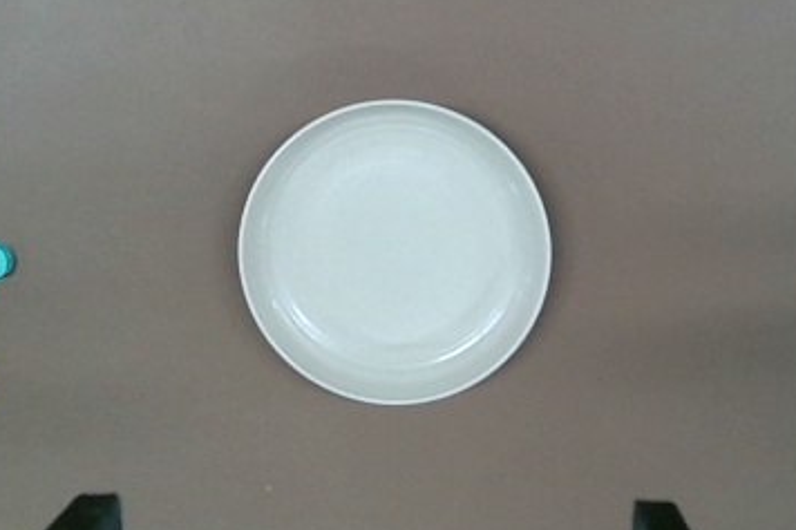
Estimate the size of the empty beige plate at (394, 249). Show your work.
Actual size ≈ 20.1 cm
Opposite edges: (238, 253), (553, 253)
Size in pixels = 553 - 238 = 315 px
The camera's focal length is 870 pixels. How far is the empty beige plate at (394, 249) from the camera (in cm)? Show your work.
Distance from the camera = focal length × actual size / size in pixels = 870 × 20.1 / 315 = 55.5 cm
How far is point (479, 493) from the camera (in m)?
0.602
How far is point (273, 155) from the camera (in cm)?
53.6
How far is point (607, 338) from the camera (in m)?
0.581
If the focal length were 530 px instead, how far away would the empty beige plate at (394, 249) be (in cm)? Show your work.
Distance from the camera = focal length × actual size / size in pixels = 530 × 20.1 / 315 = 33.8 cm
